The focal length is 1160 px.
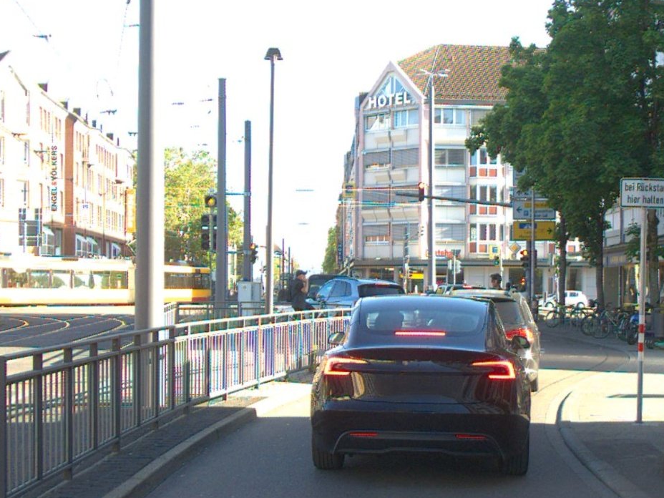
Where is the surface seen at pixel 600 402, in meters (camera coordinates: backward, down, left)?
(-15.18, 1.94, -3.57)

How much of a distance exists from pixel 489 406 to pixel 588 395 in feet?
25.3

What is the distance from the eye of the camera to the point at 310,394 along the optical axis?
15.8m

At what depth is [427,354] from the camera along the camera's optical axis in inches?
353

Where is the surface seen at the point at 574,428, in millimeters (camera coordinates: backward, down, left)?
(-12541, 1873, -2656)

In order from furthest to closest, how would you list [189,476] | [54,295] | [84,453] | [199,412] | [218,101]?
[54,295], [218,101], [199,412], [189,476], [84,453]

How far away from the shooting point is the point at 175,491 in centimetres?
862

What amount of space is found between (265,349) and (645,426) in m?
5.44

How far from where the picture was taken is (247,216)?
3747 cm

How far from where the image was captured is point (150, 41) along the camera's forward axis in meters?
13.6

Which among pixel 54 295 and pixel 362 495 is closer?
pixel 362 495

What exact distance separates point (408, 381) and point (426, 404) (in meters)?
0.22

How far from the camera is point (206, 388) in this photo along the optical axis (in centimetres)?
1313

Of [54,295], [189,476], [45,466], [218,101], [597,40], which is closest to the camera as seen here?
[45,466]

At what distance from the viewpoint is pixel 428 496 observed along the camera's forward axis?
28.0 ft

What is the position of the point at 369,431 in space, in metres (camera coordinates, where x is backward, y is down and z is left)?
(-8.97, 1.35, -0.29)

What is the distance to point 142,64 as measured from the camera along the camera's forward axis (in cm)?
1367

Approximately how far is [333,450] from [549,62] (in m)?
31.6

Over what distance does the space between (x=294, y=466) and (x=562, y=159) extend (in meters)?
24.2

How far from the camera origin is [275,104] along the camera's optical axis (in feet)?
55.1

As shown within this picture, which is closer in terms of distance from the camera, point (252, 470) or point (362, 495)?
point (362, 495)

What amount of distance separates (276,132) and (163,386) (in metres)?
6.20

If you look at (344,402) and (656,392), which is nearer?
(344,402)
